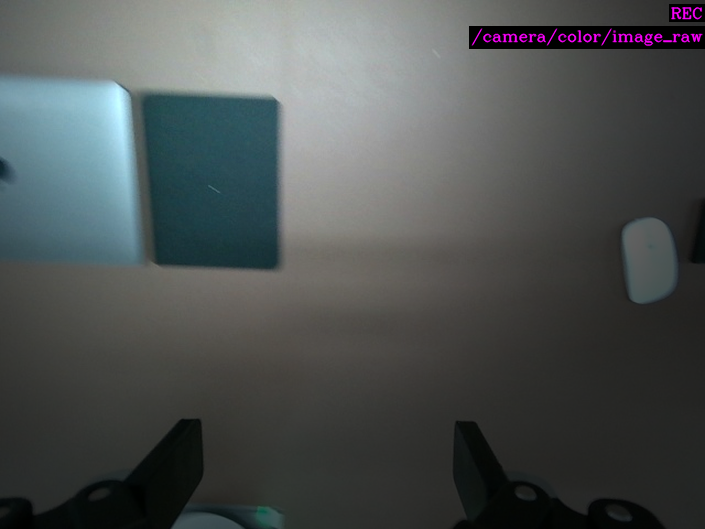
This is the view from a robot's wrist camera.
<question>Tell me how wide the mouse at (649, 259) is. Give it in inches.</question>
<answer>That'd be about 3 in.</answer>
